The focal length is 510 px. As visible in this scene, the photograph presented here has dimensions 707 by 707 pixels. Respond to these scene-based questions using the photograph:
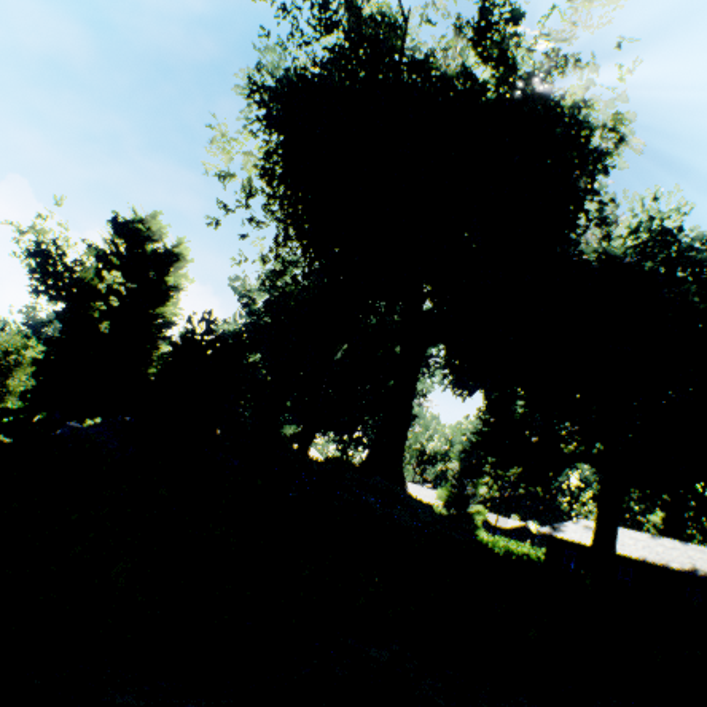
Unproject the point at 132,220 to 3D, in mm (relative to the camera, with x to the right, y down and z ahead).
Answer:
(-22060, -13311, 50747)

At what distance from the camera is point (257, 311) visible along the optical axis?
200 ft

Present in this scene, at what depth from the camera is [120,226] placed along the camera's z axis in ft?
166

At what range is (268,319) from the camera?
195 feet

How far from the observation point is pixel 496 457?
4278cm

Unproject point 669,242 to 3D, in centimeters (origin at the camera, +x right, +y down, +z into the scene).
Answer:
(1797, -629, 2860)

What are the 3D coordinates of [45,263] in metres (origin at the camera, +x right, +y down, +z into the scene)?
(-26.42, -7.73, 43.70)

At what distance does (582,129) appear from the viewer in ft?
80.6

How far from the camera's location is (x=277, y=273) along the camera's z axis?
1545 inches

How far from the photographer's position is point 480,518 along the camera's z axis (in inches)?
3117

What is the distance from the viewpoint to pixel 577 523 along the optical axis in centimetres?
4870

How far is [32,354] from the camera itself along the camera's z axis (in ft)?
77.4
